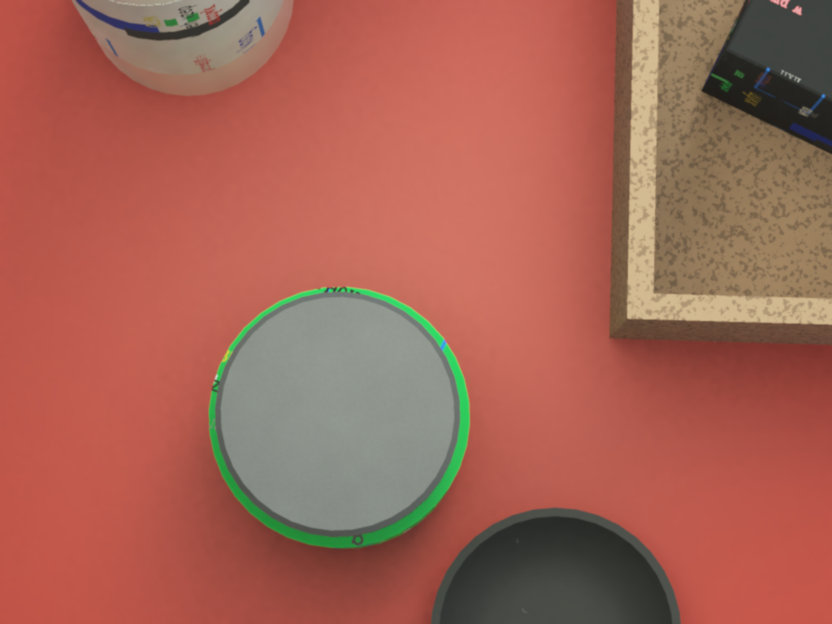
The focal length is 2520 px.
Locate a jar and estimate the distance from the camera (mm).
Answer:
(339,418), 806 mm

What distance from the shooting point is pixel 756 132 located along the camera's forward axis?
2.979 feet

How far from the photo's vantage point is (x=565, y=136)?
35.85 inches

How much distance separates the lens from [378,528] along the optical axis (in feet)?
2.640

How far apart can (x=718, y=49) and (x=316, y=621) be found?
0.251 metres

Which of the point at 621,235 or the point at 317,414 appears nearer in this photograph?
the point at 317,414

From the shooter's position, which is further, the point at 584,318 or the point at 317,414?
the point at 584,318

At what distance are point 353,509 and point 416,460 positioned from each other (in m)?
0.025

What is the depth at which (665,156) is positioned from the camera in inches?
35.71

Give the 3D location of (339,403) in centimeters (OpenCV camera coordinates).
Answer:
(-2.5, 2.9, 80.7)

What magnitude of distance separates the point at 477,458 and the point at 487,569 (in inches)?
1.61

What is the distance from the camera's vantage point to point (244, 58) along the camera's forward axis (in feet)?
2.892

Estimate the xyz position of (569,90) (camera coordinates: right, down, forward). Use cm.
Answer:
(5.6, -8.0, 91.2)

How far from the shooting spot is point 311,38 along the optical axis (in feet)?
2.999

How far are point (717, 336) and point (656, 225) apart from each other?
1.91 inches

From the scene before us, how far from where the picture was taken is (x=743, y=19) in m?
0.836

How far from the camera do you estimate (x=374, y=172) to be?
0.909 meters
